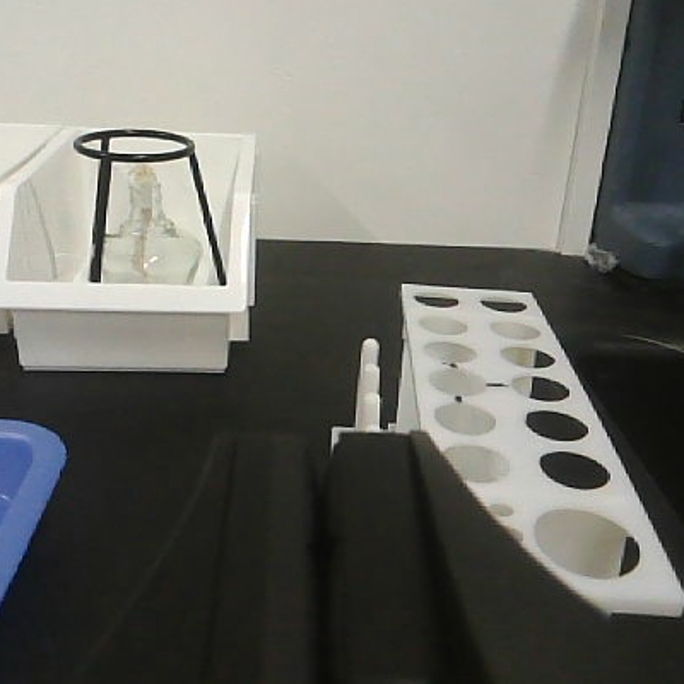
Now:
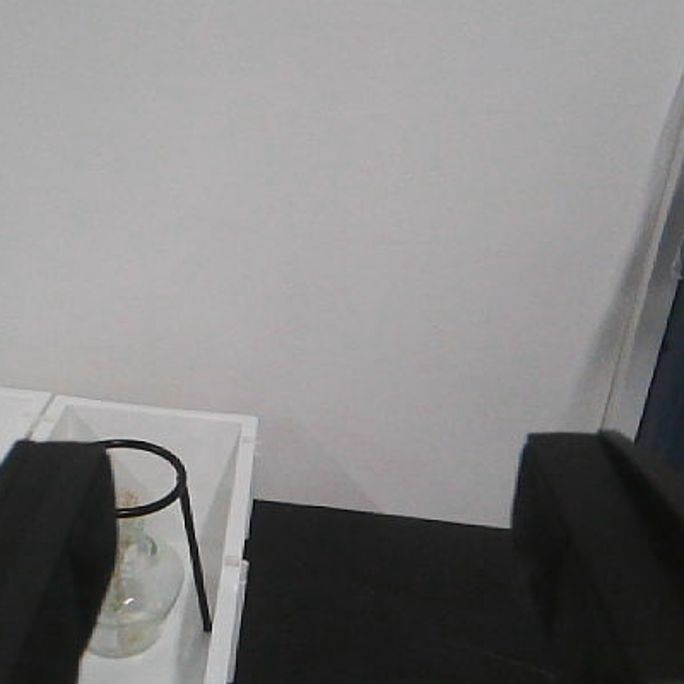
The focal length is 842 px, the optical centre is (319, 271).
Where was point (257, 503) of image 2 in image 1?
[264, 240]
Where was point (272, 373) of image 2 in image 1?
[266, 109]
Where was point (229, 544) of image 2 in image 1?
[238, 182]
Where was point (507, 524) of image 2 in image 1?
[494, 242]
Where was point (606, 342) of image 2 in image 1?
[573, 51]
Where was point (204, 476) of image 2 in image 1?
[210, 189]
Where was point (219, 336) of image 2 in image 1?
[213, 75]
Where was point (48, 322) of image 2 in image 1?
[51, 74]
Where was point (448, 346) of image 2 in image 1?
[427, 67]
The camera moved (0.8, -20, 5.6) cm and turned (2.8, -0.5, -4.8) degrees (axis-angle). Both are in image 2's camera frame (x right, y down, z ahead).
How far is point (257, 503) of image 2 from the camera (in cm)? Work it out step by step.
In image 1: (264, 240)
Lens distortion: small
Without the rotation = (264, 240) rotated by (-2.8, 0.5, 4.8) degrees = (272, 277)
Parallax in y = 277 − 503 = -226 px
Pixels from centre = 277 − 271 = 6 px
Depth = (focal length × move down − pixels from centre × move ahead) ÷ parallax = (842 × (-20) − 6 × 5.6) ÷ (-226) = (-16840 − 33.6) ÷ (-226) = -16873.6 ÷ (-226) = 74.7 cm
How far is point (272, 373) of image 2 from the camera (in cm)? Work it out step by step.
In image 1: (266, 109)
Lens distortion: small
Without the rotation = (266, 109) rotated by (-2.8, 0.5, 4.8) degrees = (286, 148)
Parallax in y = 148 − 373 = -225 px
Pixels from centre = 148 − 271 = -123 px
Depth = (focal length × move down − pixels from centre × move ahead) ÷ parallax = (842 × (-20) − (-123) × 5.6) ÷ (-225) = (-16840 − (-688.8)) ÷ (-225) = -16151.2 ÷ (-225) = 71.8 cm
